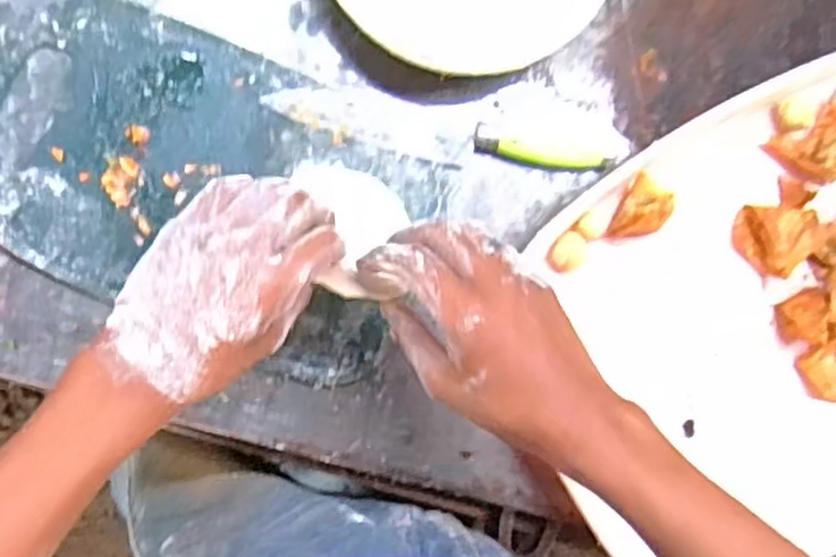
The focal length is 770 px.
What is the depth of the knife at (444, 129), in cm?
52.0
